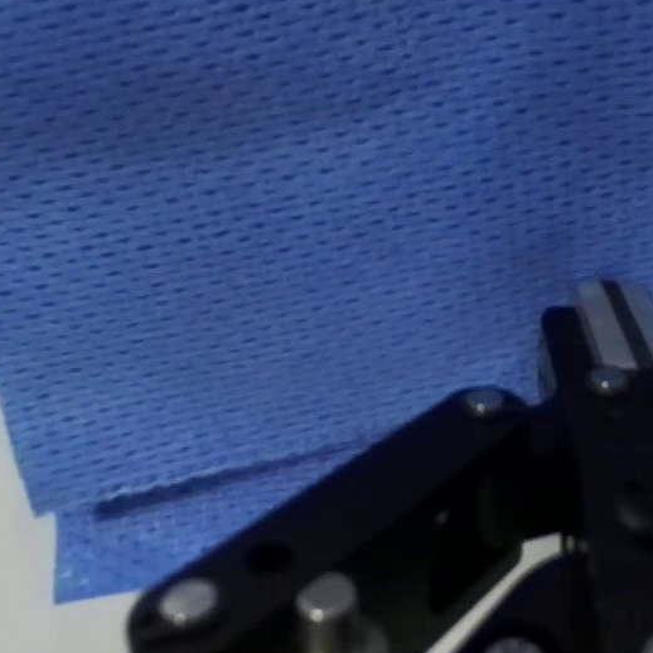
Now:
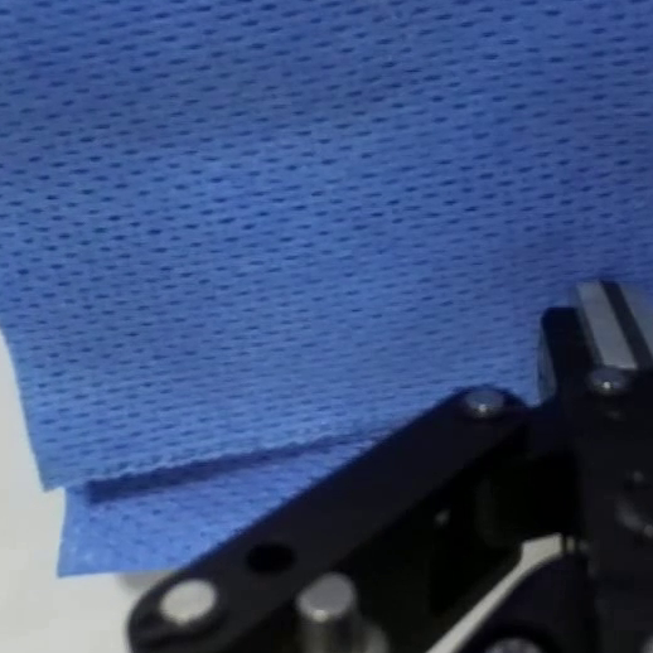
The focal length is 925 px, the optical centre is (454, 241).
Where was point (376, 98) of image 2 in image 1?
moved
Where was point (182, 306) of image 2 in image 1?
moved
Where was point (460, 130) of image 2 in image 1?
moved
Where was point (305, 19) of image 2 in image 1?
moved
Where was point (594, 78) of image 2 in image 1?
moved
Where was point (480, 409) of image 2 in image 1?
on the gripper
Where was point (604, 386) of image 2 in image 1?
on the gripper
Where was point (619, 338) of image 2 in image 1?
on the gripper
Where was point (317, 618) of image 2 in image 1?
on the gripper
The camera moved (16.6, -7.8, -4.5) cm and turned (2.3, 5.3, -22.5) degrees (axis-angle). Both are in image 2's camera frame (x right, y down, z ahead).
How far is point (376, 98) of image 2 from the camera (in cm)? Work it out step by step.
Same point in image 1: it moved, so can't triangulate
Depth ≈ 15.2 cm
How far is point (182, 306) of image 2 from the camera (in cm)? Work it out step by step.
Same point in image 1: it moved, so can't triangulate
Depth ≈ 16.9 cm
